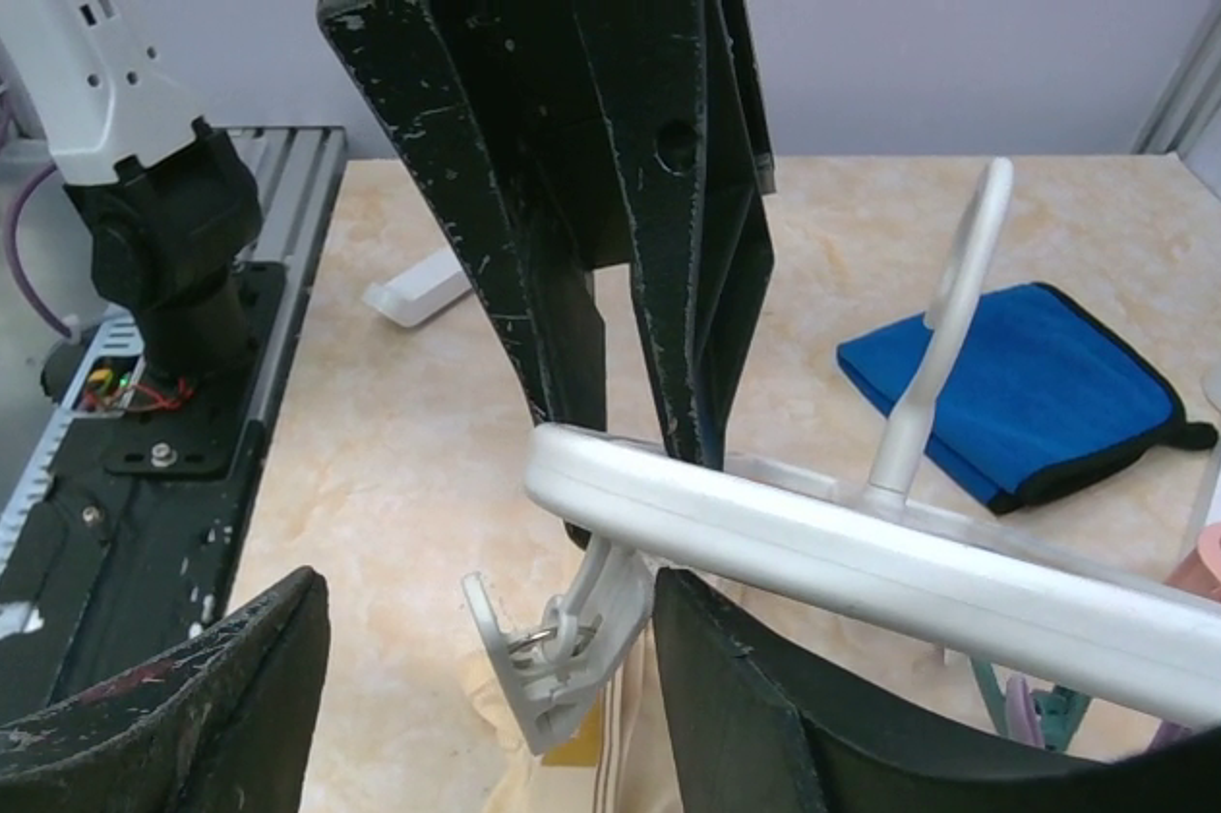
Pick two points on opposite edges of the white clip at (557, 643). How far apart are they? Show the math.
Real size: about 2.9 cm
Edge pixels: (494, 668), (652, 607)
Apparent size = sqrt((652 - 494)^2 + (668 - 607)^2) = 169 px
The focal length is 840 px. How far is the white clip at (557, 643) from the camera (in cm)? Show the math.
Distance = focal length * real size / apparent size = 840 * 2.9 / 169 = 14.4 cm
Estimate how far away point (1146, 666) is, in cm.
9.1
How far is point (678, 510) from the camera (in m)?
0.108
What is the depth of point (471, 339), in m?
0.553
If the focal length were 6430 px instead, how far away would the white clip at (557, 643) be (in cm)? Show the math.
Distance = focal length * real size / apparent size = 6430 * 2.9 / 169 = 110.3 cm
